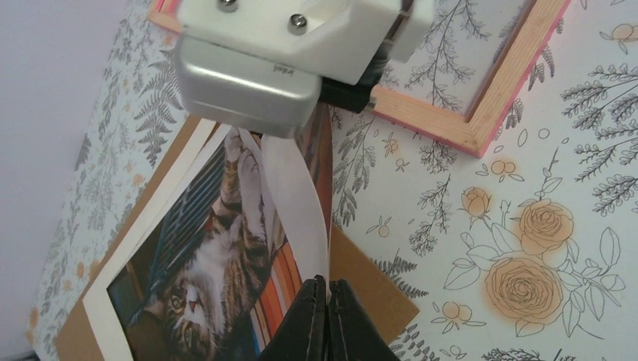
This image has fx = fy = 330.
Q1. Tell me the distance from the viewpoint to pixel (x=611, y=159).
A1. ~18.0 cm.

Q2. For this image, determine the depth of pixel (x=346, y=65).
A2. ~9.3 cm.

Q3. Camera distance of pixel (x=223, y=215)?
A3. ~31.8 cm.

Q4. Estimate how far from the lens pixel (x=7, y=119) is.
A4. ~42.1 cm.

